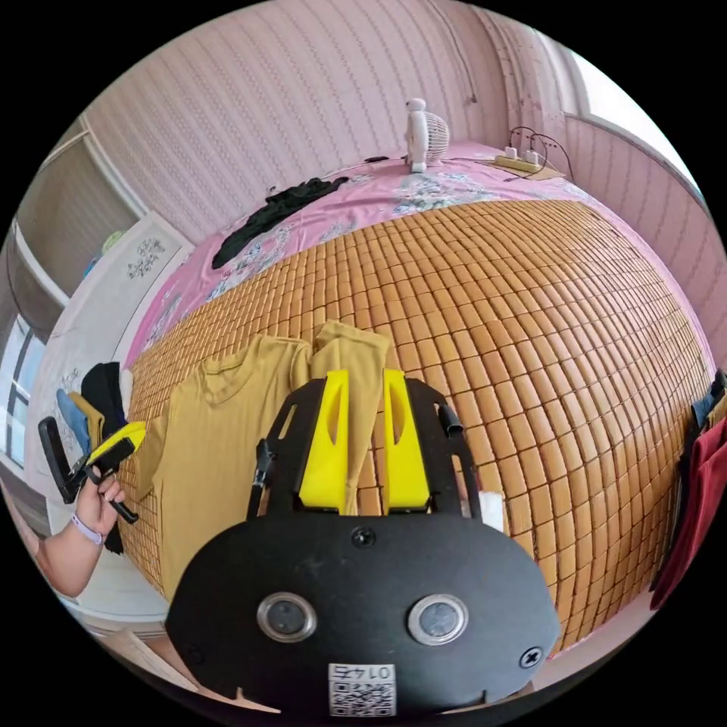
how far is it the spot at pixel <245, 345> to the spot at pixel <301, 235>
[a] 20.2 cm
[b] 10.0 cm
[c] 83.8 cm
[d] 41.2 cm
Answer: [d]
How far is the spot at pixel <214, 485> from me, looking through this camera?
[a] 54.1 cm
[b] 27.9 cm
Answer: [b]
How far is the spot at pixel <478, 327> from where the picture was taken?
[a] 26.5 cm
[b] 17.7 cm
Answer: [a]
